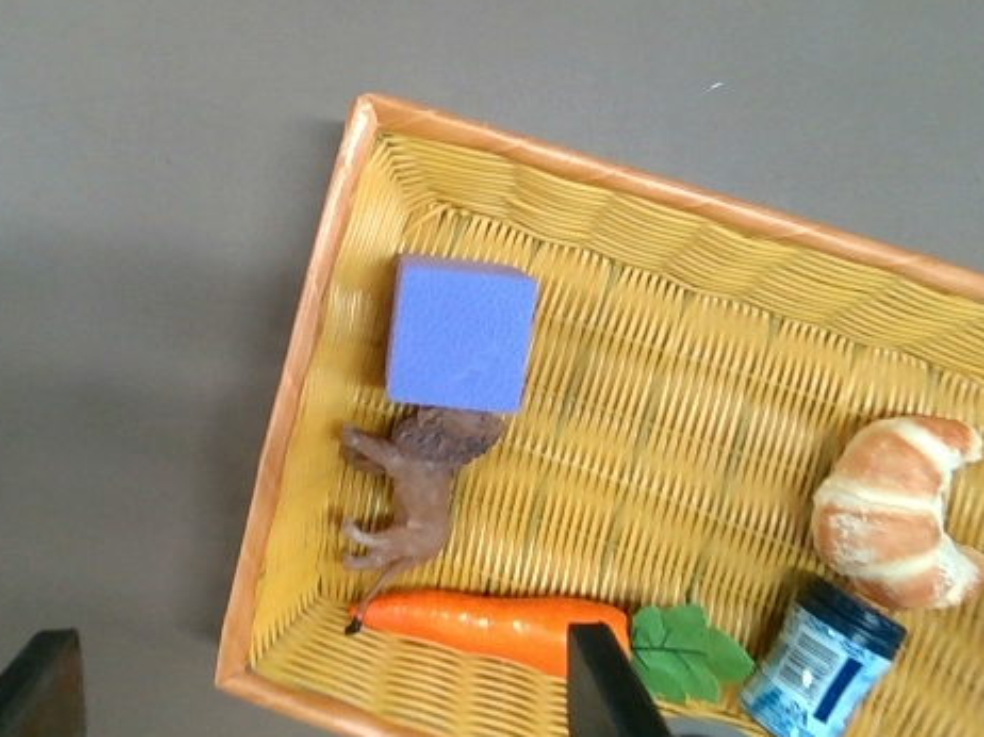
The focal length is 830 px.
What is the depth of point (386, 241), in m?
0.400
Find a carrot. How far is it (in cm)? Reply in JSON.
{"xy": [497, 620], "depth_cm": 41.6}
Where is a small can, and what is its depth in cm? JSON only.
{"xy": [825, 665], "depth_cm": 39.5}
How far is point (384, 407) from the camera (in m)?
0.425
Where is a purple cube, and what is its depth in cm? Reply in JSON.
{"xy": [461, 331], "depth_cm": 35.8}
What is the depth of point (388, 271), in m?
0.414
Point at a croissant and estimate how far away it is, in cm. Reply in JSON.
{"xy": [899, 510], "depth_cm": 38.3}
